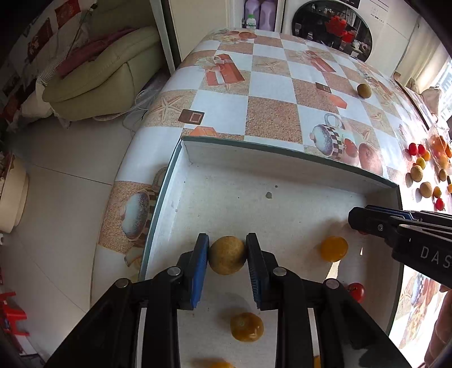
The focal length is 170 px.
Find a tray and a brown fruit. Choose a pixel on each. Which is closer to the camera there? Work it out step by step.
Tray: at (282, 170), depth ≈ 13.9 cm
Brown fruit: at (226, 255), depth ≈ 10.3 cm
Comparison: 10.3 < 13.9
Closer: brown fruit
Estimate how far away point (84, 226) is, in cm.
69.6
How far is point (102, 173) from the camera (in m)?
0.797
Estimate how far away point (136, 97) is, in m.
0.783
